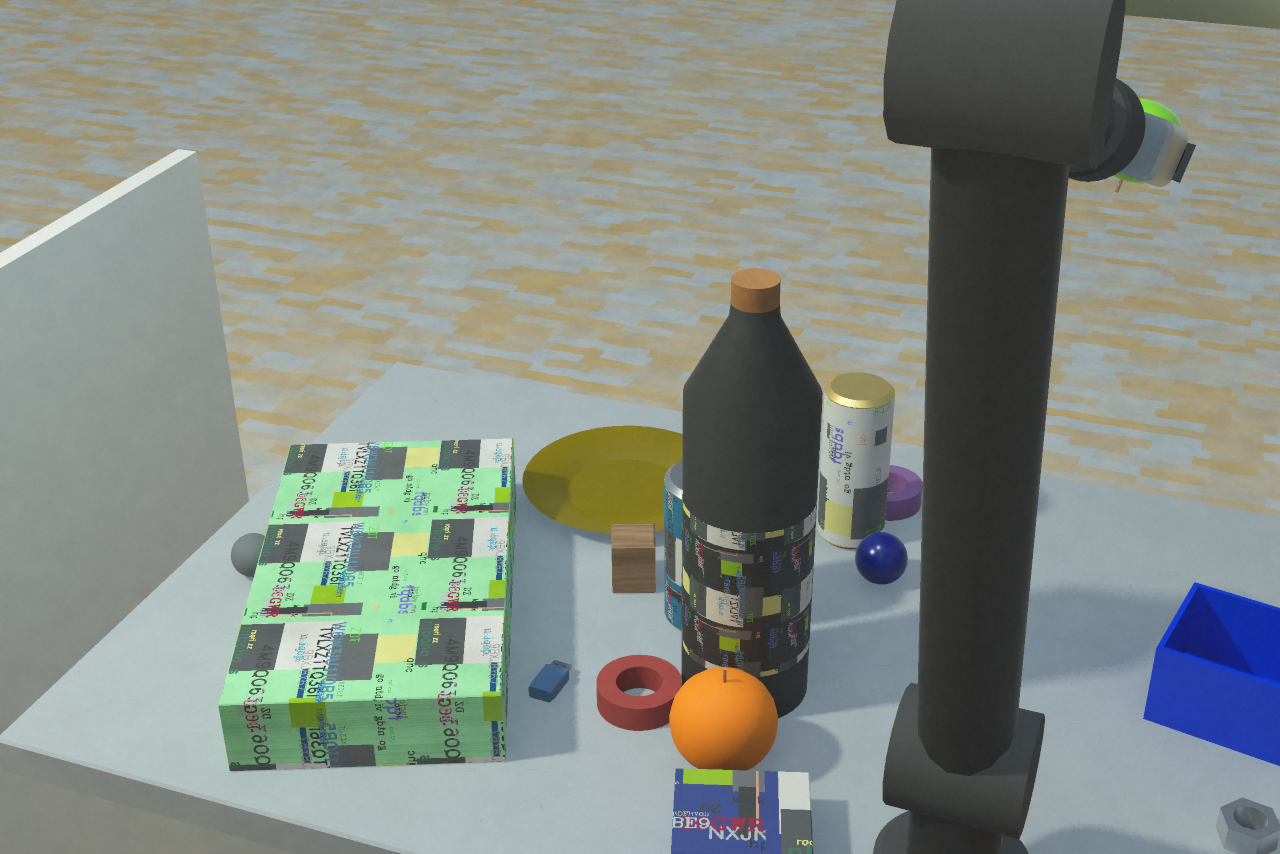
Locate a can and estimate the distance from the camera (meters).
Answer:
(855, 458), 1.251 meters

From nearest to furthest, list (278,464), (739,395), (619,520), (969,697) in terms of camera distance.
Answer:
(969,697)
(739,395)
(619,520)
(278,464)

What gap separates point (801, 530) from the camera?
105.5cm

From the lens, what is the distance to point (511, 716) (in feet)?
3.696

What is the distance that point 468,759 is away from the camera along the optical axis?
1.084 m

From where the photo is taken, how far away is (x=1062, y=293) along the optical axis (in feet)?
11.319

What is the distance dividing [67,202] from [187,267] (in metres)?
2.560

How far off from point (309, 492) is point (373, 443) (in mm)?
83

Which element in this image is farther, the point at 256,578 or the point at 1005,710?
the point at 256,578

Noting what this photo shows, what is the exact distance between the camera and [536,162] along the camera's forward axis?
13.555ft

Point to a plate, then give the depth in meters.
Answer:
(604,477), 1.386 meters

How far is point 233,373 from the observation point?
3174 mm

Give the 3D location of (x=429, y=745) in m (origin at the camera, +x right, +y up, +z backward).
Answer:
(-0.137, -0.208, -1.076)

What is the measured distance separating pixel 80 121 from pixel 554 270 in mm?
1639

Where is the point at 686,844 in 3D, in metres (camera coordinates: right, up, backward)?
(0.028, -0.248, -0.981)

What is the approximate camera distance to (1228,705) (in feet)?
3.536

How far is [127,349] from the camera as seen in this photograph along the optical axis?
1.509 metres

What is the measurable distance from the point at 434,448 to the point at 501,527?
0.431 ft

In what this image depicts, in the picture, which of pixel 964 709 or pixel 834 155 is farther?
pixel 834 155
